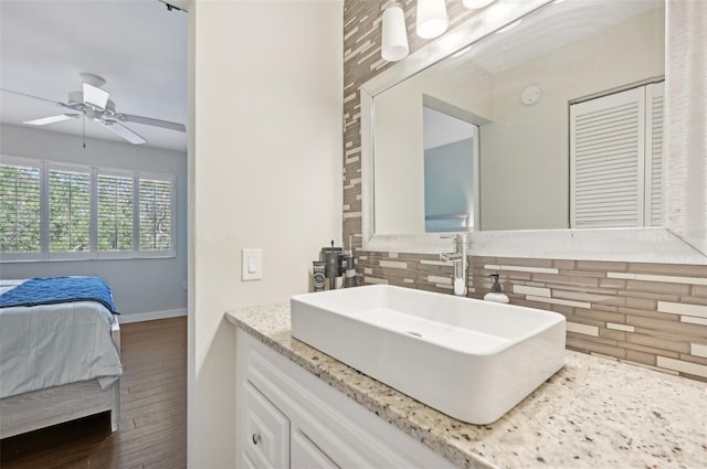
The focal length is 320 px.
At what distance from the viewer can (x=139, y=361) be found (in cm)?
298

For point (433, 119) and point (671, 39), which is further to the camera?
point (433, 119)

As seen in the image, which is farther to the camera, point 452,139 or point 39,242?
point 39,242

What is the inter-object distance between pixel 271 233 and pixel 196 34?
2.51ft

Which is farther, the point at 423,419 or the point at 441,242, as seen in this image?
the point at 441,242

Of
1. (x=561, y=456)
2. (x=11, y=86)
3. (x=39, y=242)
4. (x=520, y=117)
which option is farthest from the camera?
(x=39, y=242)

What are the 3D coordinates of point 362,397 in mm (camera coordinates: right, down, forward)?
(17, 300, 590)

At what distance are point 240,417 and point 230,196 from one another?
82cm

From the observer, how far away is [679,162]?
0.66m

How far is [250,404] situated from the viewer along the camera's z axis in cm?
109

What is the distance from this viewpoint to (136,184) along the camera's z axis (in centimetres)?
439

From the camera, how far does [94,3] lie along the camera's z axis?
180cm

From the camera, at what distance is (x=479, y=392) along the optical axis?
48 cm

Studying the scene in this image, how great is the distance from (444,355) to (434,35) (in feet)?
3.53

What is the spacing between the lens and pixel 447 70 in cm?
113

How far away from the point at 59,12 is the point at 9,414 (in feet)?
7.48

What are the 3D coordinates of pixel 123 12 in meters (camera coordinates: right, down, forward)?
(-1.34, -1.29, 1.88)

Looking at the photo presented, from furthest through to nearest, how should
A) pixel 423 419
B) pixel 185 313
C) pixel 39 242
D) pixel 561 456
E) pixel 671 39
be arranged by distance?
pixel 185 313
pixel 39 242
pixel 671 39
pixel 423 419
pixel 561 456

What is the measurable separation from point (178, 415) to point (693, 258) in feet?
8.53

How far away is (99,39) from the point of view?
2117 millimetres

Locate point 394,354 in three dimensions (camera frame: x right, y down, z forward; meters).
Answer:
(0.08, 0.22, 0.59)

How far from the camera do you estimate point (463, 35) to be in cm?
106

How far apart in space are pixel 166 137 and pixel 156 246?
5.05 feet
